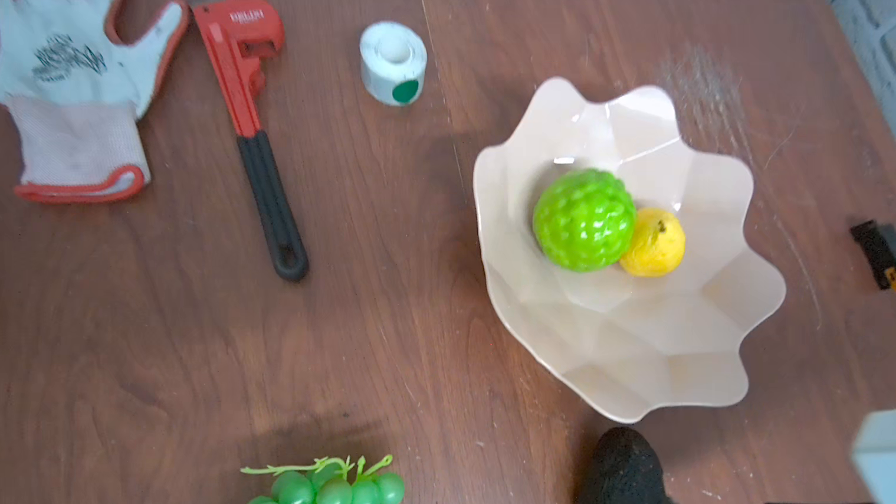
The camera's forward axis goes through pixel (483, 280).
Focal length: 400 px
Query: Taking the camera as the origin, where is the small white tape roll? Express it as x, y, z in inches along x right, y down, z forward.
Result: (-2.7, -7.4, 12.8)
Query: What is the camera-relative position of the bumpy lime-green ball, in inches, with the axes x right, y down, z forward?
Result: (3.0, -2.3, 10.8)
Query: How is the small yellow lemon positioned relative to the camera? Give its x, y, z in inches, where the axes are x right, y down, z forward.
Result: (5.6, -1.4, 12.2)
